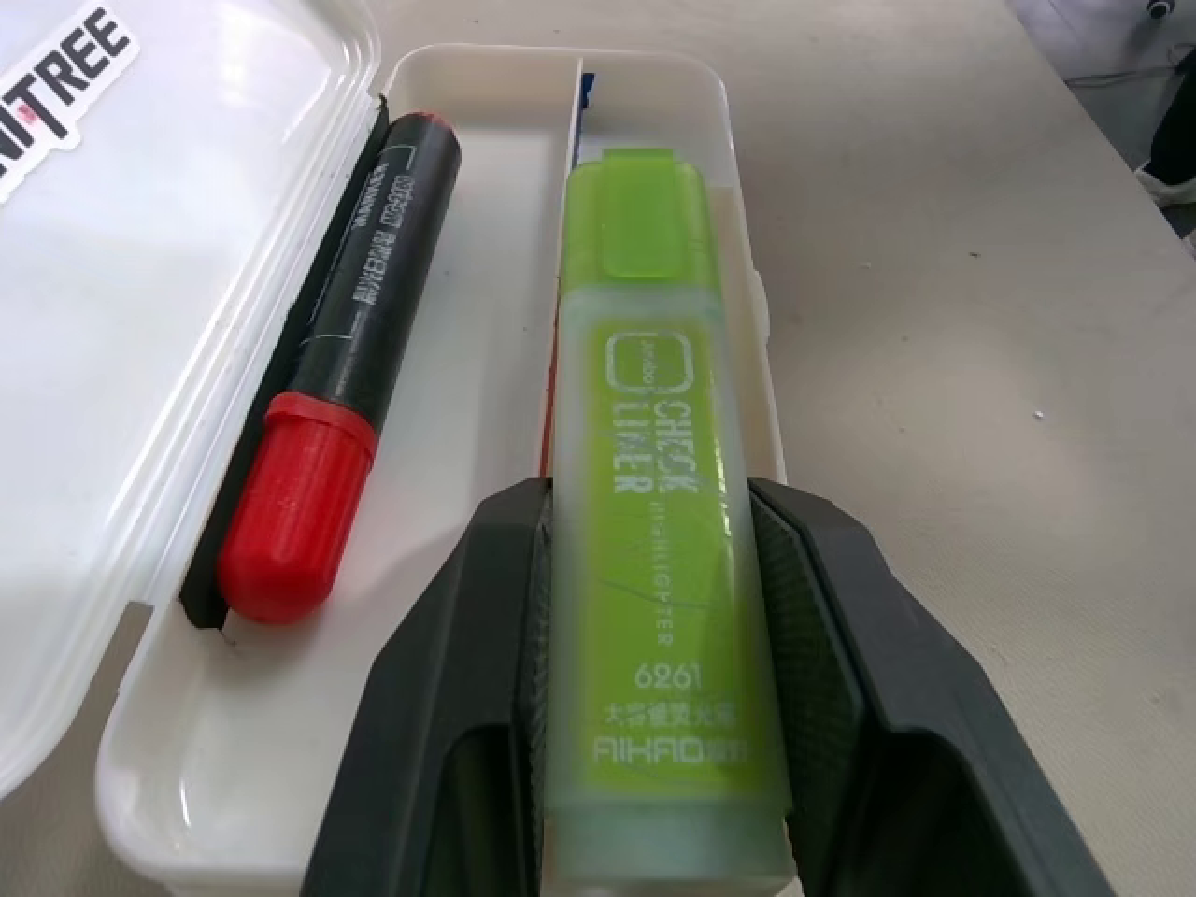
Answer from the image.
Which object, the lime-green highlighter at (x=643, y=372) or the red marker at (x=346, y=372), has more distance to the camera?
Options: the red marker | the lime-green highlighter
the red marker
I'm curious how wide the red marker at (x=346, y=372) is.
1.5cm
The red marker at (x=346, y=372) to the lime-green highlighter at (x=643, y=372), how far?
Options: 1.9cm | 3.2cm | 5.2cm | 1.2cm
5.2cm
